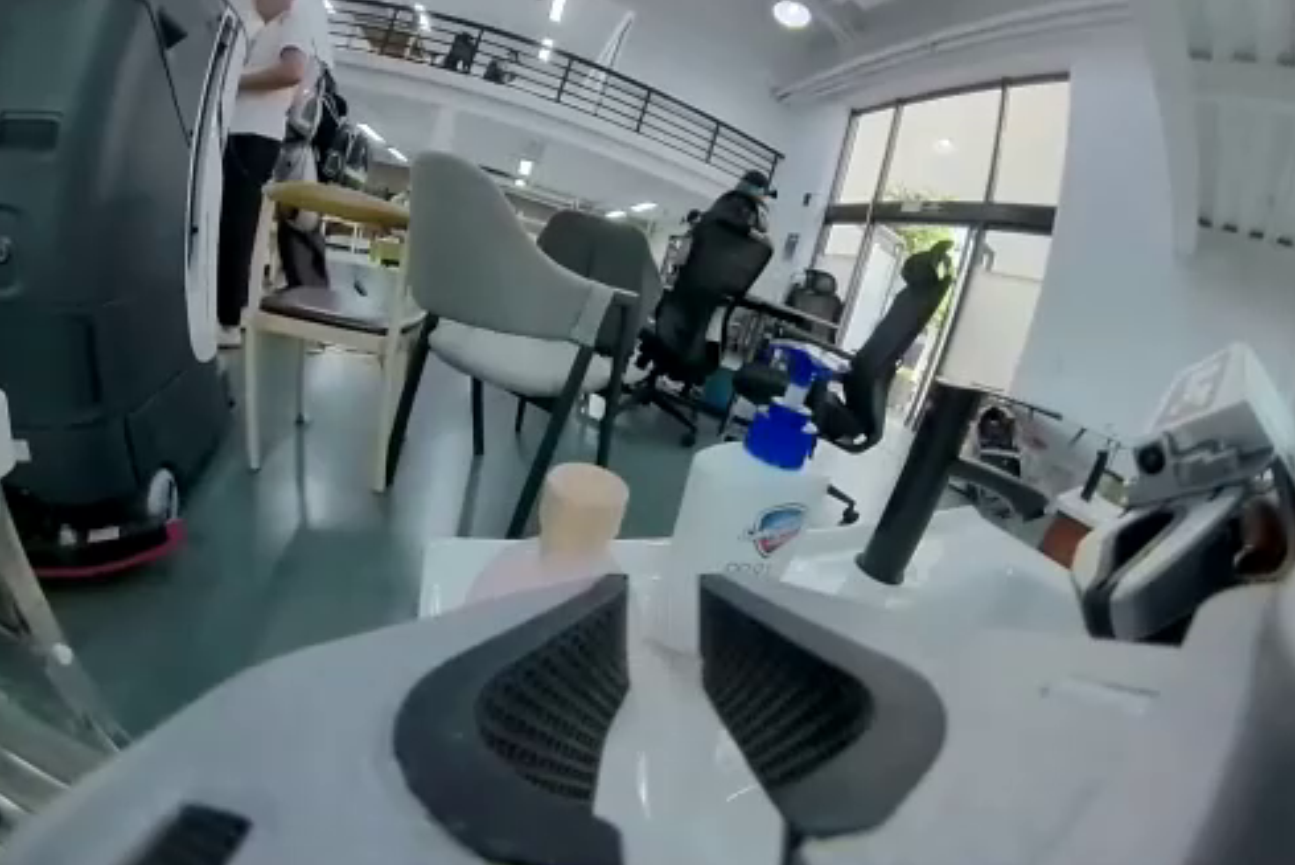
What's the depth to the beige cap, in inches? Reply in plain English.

Roughly 5.3 inches from the viewpoint.

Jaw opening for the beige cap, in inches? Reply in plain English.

Somewhere near 1.2 inches.

